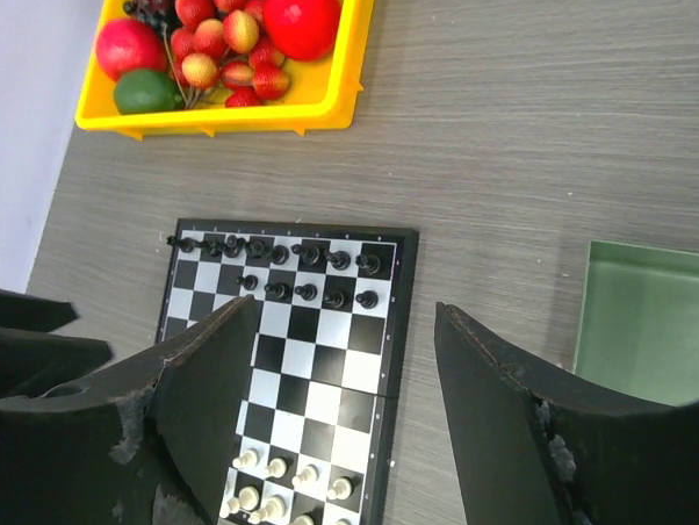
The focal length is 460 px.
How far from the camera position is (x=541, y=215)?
0.355 meters

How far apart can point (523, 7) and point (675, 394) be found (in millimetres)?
328

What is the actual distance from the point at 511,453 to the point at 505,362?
0.061ft

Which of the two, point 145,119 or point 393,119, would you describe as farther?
point 145,119

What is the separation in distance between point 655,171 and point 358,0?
0.283 metres

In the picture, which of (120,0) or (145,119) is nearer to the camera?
(145,119)

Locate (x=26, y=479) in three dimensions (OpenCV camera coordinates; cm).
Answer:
(-3.7, 2.5, 5.2)

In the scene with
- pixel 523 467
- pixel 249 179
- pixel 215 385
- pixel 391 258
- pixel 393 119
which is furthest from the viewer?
pixel 249 179

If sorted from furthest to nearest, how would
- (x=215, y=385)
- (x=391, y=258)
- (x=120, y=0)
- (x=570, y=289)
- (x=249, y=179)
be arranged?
(x=120, y=0) → (x=249, y=179) → (x=391, y=258) → (x=570, y=289) → (x=215, y=385)

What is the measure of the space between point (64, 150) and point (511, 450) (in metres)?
0.830

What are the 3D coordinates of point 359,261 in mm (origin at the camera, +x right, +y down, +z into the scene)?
(8, -1, 377)

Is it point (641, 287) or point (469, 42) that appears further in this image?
point (469, 42)

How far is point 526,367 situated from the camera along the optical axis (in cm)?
9.0

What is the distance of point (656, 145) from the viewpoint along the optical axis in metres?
0.326

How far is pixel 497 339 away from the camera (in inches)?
4.25

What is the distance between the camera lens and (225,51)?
1.551ft

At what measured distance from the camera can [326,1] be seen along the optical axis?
0.423 meters

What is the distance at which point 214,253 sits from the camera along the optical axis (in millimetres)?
472

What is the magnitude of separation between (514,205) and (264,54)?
29.8 cm

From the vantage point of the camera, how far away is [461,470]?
0.115m

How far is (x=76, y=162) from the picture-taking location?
642 mm

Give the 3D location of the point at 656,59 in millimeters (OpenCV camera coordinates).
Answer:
(231, -152, 335)

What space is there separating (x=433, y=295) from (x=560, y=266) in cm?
10.1
